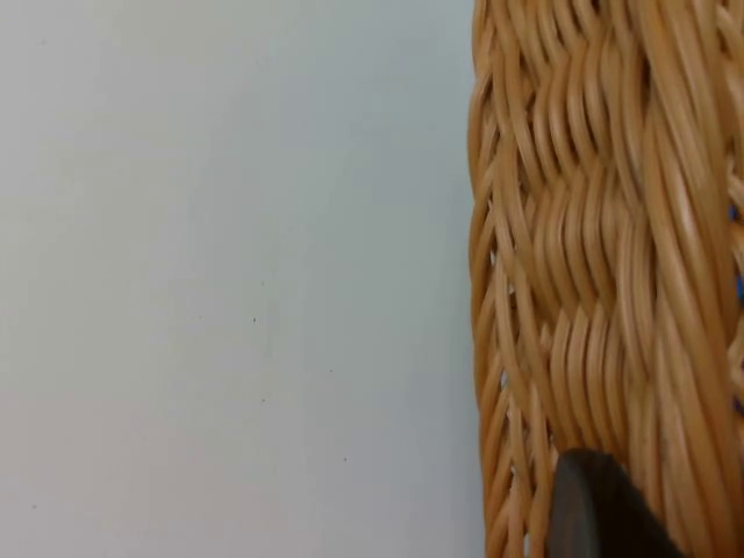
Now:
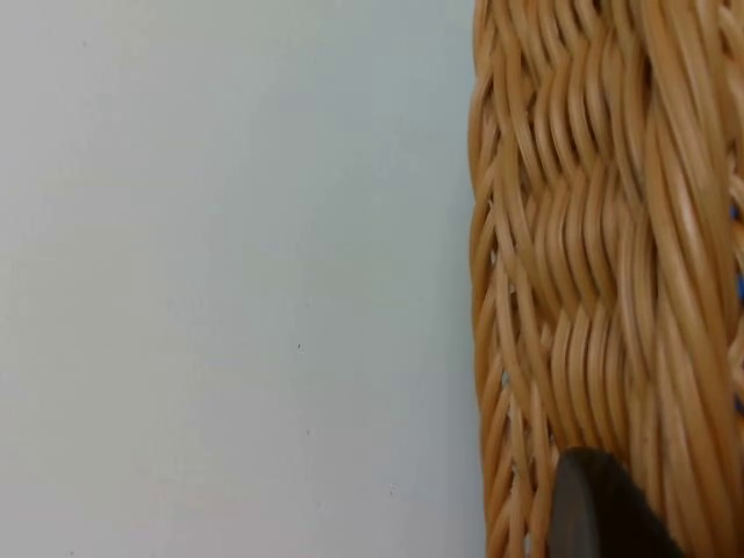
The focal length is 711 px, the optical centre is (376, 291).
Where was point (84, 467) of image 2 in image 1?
[49, 434]
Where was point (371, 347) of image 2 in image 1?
[325, 326]
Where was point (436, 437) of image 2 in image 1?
[390, 411]
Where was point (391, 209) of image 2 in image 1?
[343, 198]
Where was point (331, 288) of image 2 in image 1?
[286, 271]
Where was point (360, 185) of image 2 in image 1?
[313, 175]
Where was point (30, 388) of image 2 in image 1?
out of view
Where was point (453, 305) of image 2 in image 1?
[406, 287]
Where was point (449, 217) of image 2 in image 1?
[401, 206]
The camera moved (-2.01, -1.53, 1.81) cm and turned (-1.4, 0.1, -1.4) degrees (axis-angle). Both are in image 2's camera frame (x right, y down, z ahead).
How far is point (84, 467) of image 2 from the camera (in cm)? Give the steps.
Match in image 1: (49, 434)
Lens distortion: small
Corrected for the turn = (49, 434) rotated by (1.4, -0.1, 1.4) degrees = (46, 408)
Parallax in y = 408 - 467 = -59 px
Pixels from centre = 408 - 291 = 117 px
Depth = (focal length × move down - pixels from centre × move ahead) / parallax = (711 × (-1.53) - 117 × 1.81) / (-59) = (-1087.83 - 211.77) / (-59) = -1299.6 / (-59) = 22.0 cm
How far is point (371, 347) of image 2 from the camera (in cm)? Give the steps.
Match in image 1: (325, 326)
Lens distortion: small
Corrected for the turn = (325, 326) rotated by (1.4, -0.1, 1.4) degrees = (323, 307)
Parallax in x = 323 - 371 = -48 px
Pixels from centre = 323 - 376 = -53 px
Depth = (focal length × move right - pixels from centre × move ahead) / parallax = (711 × (-2.01) - (-53) × 1.81) / (-48) = (-1429.11 - (-95.93)) / (-48) = -1333.18 / (-48) = 27.8 cm
